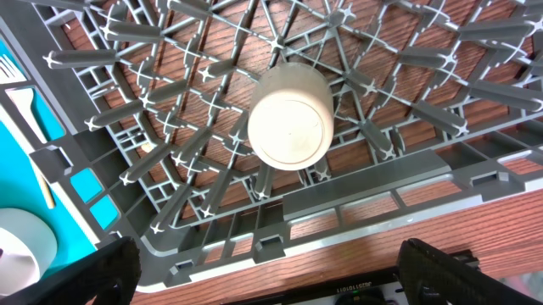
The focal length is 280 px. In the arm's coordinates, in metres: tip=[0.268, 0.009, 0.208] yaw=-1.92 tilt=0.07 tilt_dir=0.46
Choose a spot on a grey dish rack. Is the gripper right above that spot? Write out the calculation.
Grey dish rack: at (238, 232)
Going straight down, the gripper lands at: (277, 150)
Error right in the image ≈ -0.042 m
Error up in the image ≈ -0.124 m
Image right, in the arm's axes = (cos(yaw), sin(yaw)) = (cos(-1.92), sin(-1.92)) = (-0.342, -0.940)
Image up, in the arm's axes = (-sin(yaw), cos(yaw)) = (0.940, -0.342)
Move = error right × image right + error up × image up = -0.042 × (-0.342, -0.940) + (-0.124) × (0.940, -0.342) = (-0.102, 0.082) m
New position = tip + move = (0.268, 0.009) + (-0.102, 0.082) = (0.166, 0.091) m
Distance to move = √((-0.102)² + 0.082²) = 0.131 m
Lined up (within 0.02 m)? 0.131 ≥ 0.02, so no
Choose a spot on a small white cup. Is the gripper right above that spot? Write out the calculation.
Small white cup: at (291, 115)
Going straight down, the gripper lands at: (277, 150)
Error right in the image ≈ 0.009 m
Error up in the image ≈ 0.023 m
Image right, in the arm's axes = (cos(yaw), sin(yaw)) = (cos(-1.92), sin(-1.92)) = (-0.342, -0.940)
Image up, in the arm's axes = (-sin(yaw), cos(yaw)) = (0.940, -0.342)
Move = error right × image right + error up × image up = 0.009 × (-0.342, -0.940) + 0.023 × (0.940, -0.342) = (0.019, -0.016) m
New position = tip + move = (0.268, 0.009) + (0.019, -0.016) = (0.287, -0.007) m
Distance to move = √(0.019² + (-0.016)²) = 0.025 m
Lined up (within 0.02 m)? 0.025 ≥ 0.02, so no
